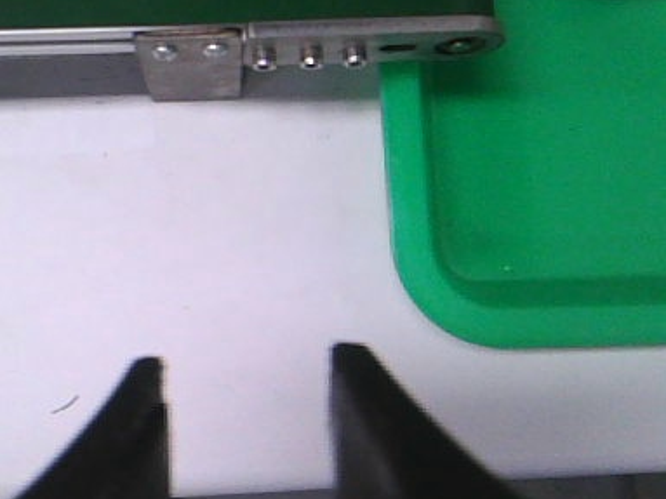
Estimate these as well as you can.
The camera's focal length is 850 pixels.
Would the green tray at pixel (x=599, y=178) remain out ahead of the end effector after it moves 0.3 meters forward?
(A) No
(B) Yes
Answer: A
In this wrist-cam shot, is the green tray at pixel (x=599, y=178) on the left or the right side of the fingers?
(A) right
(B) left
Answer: A
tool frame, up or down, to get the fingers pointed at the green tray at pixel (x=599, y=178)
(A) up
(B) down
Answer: B
